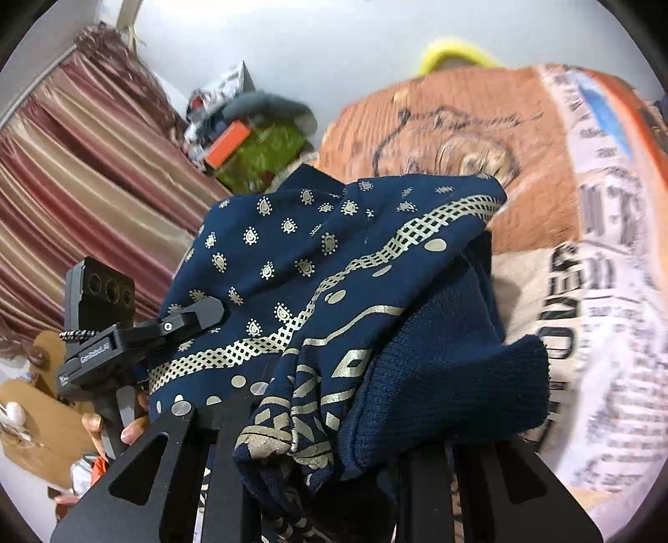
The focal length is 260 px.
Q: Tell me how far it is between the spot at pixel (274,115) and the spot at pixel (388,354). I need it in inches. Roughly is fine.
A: ~60 inches
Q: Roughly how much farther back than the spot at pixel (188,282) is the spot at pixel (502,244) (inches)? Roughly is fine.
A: ~3 inches
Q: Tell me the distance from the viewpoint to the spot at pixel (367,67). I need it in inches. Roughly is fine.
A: ~35 inches
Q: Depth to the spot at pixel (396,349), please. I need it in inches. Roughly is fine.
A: ~3 inches
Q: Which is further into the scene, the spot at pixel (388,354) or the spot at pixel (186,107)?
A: The spot at pixel (186,107)
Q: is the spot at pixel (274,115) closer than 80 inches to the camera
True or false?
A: True
